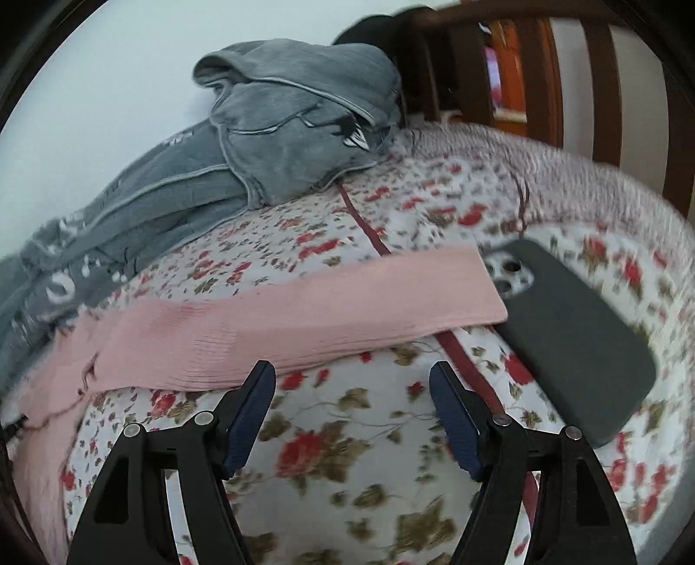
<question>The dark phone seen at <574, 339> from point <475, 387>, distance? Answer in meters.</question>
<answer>0.067 m</answer>
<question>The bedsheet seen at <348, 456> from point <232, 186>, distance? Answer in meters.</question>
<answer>0.432 m</answer>
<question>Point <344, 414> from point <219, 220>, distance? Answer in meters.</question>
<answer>0.410 m</answer>
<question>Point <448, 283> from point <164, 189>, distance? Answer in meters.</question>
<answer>0.438 m</answer>
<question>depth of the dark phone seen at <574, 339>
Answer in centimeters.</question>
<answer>10.7 cm</answer>
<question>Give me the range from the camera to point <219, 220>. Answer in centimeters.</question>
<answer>40.4 cm</answer>
